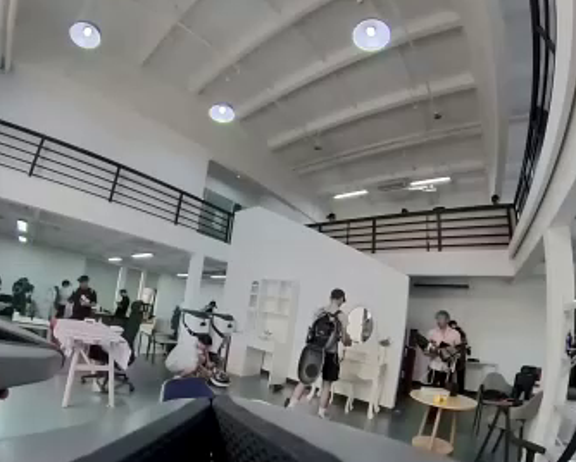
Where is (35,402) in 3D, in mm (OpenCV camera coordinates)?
(-2329, 1629, 1388)

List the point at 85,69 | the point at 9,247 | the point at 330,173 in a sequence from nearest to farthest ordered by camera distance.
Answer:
1. the point at 85,69
2. the point at 9,247
3. the point at 330,173

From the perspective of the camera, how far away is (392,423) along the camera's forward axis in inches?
118.54

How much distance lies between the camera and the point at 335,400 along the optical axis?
12.281 feet

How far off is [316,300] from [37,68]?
684.3 centimetres

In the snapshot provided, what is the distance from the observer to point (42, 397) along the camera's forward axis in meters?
1.526

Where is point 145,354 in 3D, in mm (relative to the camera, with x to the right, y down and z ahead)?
(-2776, 2484, 4324)

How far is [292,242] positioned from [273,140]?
12.783 feet

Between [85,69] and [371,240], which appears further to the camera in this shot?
[371,240]

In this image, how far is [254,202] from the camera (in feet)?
30.396

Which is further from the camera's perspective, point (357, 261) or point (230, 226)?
point (230, 226)

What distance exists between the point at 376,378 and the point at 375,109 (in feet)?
18.615

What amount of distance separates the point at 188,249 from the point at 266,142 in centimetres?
439.0

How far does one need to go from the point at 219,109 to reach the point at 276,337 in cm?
454.5

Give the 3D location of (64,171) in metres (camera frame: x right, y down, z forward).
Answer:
(-3.827, -1.220, 3.528)

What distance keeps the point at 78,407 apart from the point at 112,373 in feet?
1.702

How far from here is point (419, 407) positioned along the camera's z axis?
3784 millimetres

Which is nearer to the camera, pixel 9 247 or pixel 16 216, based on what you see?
pixel 16 216

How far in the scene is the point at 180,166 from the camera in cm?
558.2

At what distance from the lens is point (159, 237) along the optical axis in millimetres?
4723

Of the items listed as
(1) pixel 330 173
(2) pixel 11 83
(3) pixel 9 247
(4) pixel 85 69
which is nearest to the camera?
(2) pixel 11 83

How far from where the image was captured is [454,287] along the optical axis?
5.419 meters

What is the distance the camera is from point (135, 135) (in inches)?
186.07
